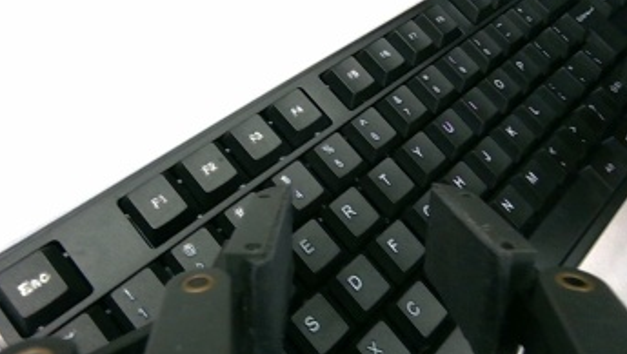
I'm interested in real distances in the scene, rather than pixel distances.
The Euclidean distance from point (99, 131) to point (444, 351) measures 14 centimeters.
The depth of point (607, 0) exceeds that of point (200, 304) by 15 centimeters.
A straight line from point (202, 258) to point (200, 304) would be 6 centimeters long.
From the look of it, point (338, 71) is 15 centimeters from the camera.
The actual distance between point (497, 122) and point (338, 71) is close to 7 centimeters.
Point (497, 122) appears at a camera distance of 17 centimeters.
